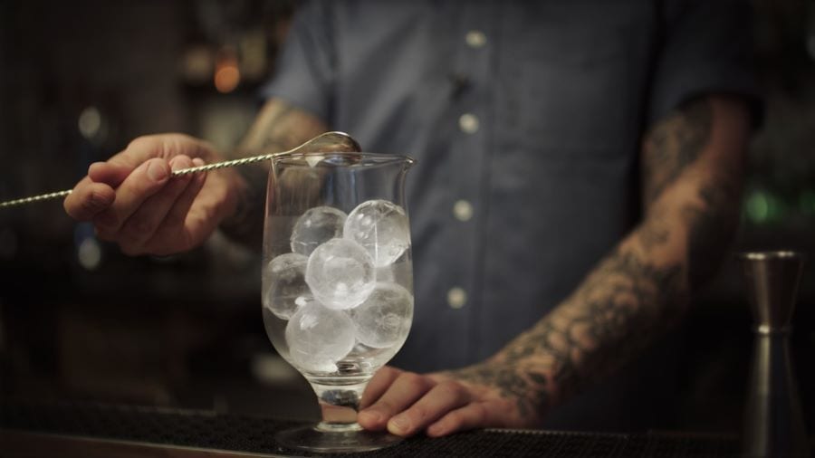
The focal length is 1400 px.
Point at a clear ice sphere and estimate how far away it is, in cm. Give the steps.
Position in the image: (340, 273)
Edges: (326, 242), (355, 306)
Size in pixels = √((355 − 326)² + (306 − 242)²) = 70 px
True size ≈ 4.5 cm
Depth = focal length × true size / size in pixels = 1400 × 4.5 / 70 = 90.0 cm
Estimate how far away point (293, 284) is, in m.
0.91
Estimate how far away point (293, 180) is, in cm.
92.1
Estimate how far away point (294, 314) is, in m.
0.91
